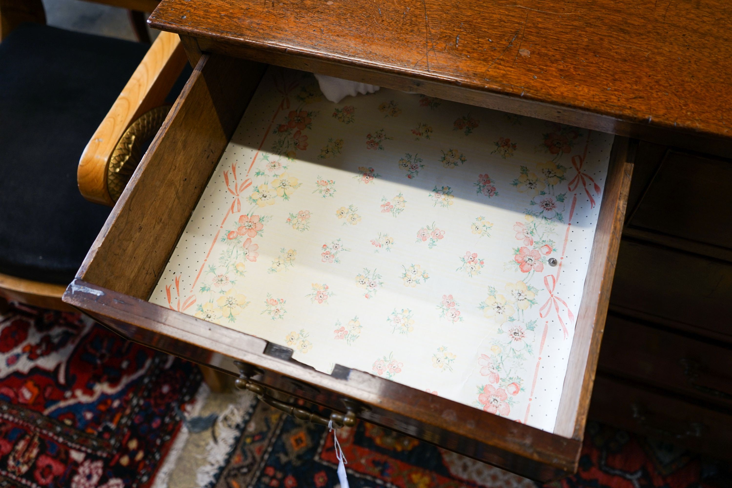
breadth of the carved chair arm near (125, 114)	6 cm
the brass drawer handle near (288, 406) span	12 cm
